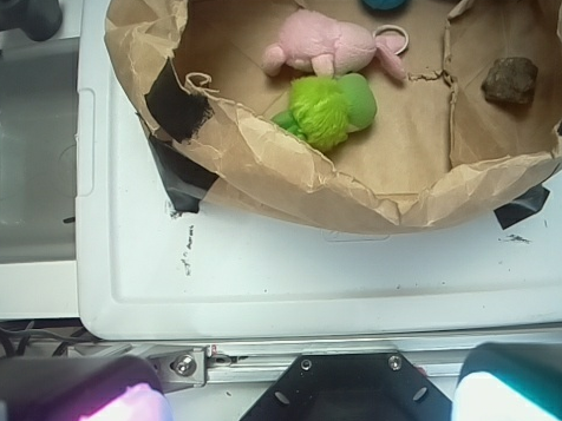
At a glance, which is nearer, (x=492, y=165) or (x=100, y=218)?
(x=492, y=165)

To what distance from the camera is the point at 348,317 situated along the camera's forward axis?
26.6 cm

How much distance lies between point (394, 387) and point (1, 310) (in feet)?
1.028

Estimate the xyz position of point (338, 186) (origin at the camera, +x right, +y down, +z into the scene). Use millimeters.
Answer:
(22, -9, 149)

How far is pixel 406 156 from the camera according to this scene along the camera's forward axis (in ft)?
0.897

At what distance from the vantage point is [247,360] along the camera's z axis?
0.876 ft

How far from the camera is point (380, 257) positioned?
270 mm

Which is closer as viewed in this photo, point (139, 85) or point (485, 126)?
point (139, 85)

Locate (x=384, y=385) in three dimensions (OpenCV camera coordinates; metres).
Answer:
(0.067, 0.114, 0.243)

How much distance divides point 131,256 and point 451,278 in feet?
0.755

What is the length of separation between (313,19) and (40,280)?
0.284 meters

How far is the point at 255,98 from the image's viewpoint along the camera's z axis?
0.289m

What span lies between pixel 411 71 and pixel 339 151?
0.262ft

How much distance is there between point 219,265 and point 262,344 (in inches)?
2.52

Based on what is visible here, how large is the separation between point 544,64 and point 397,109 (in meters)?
0.105

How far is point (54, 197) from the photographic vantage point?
1.252 feet

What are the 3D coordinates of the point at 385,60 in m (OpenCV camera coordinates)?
(0.070, -0.102, 0.266)

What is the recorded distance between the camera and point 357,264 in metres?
0.270

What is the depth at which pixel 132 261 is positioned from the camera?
0.285m

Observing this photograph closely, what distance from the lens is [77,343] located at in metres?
0.292
